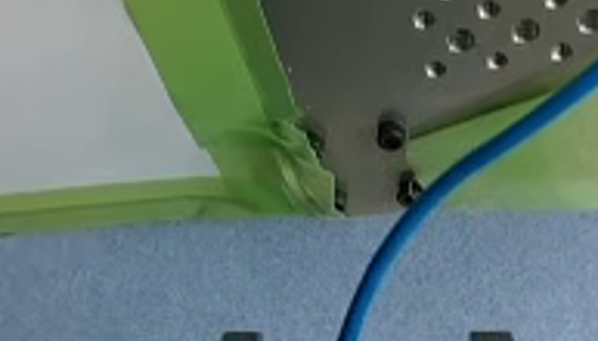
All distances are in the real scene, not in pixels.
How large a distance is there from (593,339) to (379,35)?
21.4 centimetres

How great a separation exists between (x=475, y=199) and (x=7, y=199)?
19.7 cm

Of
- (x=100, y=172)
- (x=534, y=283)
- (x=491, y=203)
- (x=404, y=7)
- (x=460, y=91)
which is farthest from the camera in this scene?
(x=534, y=283)

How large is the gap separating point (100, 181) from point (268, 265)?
0.09 meters

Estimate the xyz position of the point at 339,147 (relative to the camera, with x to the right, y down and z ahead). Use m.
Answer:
(0.015, -0.008, 0.342)

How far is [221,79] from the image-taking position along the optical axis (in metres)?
0.33

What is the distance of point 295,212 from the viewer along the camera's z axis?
14.73 inches

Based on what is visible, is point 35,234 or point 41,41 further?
point 35,234

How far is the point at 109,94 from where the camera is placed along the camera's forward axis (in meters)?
0.34

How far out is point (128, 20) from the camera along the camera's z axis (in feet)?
1.04

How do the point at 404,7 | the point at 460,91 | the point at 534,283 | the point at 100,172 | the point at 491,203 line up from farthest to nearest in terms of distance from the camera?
the point at 534,283 > the point at 100,172 > the point at 491,203 > the point at 460,91 > the point at 404,7

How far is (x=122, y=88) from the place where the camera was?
34.1 centimetres

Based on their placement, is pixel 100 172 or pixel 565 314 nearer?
pixel 100 172

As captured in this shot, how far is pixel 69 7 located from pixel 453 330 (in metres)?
0.23

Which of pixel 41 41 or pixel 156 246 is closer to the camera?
pixel 41 41

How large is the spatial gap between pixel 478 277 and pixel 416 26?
0.510ft

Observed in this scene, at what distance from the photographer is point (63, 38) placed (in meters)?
0.33

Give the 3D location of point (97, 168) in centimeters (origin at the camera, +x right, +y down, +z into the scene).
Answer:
(-8.0, 0.0, 37.7)

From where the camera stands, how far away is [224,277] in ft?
1.40

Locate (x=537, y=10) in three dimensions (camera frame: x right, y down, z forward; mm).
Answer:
(73, -49, 289)

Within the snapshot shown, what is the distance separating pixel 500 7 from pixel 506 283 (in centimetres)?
16.5

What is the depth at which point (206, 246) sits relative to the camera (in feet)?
1.37

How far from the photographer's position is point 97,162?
1.228ft
